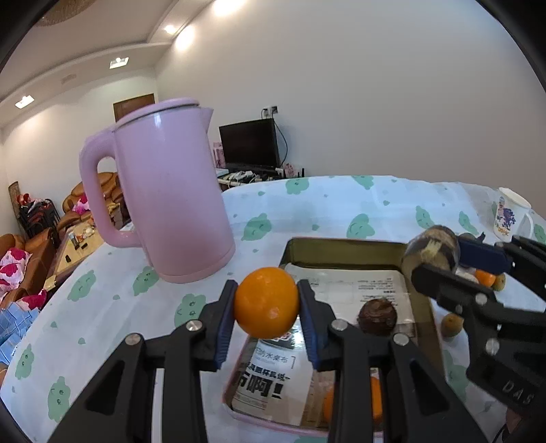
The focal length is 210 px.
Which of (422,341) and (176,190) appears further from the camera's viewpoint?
(176,190)

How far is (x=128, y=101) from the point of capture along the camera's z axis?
2.736 m

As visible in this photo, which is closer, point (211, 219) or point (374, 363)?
point (374, 363)

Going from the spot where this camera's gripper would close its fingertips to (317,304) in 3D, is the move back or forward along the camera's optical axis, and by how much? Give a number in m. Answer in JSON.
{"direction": "back", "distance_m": 0.038}

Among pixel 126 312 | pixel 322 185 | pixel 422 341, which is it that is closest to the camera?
pixel 422 341

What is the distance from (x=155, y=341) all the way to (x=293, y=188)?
0.345 metres

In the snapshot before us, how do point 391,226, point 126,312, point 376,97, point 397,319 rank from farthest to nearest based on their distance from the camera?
point 376,97 → point 391,226 → point 126,312 → point 397,319

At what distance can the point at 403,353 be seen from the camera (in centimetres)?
5.4

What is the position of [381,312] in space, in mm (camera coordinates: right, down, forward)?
(102, 71, 157)

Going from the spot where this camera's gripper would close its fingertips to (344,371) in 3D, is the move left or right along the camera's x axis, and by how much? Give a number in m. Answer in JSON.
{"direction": "right", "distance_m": 0.025}

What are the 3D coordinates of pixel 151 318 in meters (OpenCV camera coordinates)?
(-0.139, 0.102, 0.207)

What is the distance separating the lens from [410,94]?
82.2 cm

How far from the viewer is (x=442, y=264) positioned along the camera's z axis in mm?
84

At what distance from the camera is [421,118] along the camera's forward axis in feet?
2.785

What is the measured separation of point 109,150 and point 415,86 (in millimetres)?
1443

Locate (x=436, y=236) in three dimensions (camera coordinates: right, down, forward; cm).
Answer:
(10.3, 0.2, 9.7)

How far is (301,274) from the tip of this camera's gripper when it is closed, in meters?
0.127

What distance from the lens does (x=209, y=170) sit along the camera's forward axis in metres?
0.248

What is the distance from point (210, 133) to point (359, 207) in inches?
98.85

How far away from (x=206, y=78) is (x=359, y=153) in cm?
204.9

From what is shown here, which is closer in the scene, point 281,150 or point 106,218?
point 106,218

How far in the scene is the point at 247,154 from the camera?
73.57 inches

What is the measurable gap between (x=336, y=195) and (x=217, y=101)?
2323mm

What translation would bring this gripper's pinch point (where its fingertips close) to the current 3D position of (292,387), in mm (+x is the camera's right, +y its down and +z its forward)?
(20, 88, 2)

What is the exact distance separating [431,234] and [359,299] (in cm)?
12.6

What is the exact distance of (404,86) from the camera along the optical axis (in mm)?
819

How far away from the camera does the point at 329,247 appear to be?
240 mm
